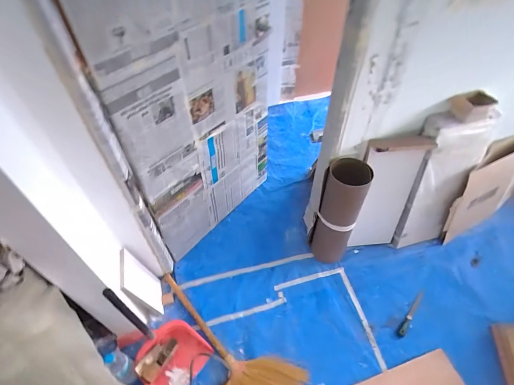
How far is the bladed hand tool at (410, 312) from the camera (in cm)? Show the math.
Opposite edges: (422, 290), (398, 337)
True size across the line of sight: about 25.5 cm
Apparent size = sqrt((422 - 398)^2 + (337 - 290)^2) = 53 px
Focal length: about 300 px
Depth = focal length * true size / apparent size = 300 * 25.5 / 53 = 144.3 cm
